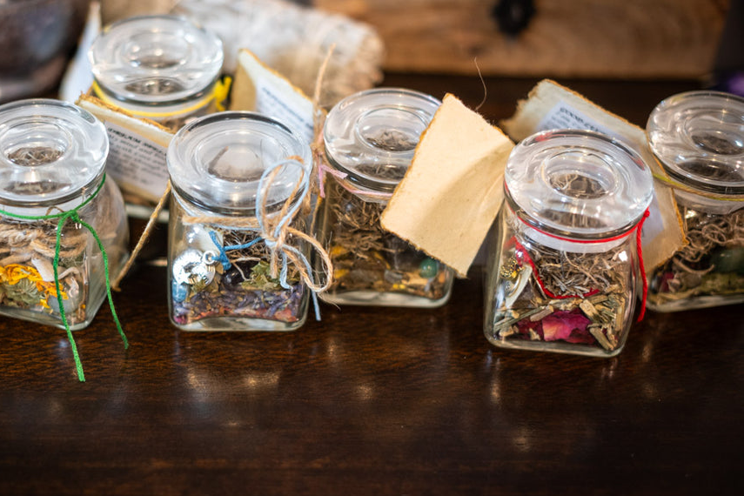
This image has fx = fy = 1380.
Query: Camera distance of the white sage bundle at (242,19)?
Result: 509mm.
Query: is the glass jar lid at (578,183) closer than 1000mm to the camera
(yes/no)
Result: Yes.
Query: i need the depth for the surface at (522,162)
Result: 391mm.
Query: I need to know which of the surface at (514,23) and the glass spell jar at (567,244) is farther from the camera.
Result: The surface at (514,23).
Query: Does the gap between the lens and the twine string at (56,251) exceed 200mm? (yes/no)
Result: Yes.
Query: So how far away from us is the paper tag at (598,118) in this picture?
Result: 413mm.
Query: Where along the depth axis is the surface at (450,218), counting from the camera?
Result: 402mm.
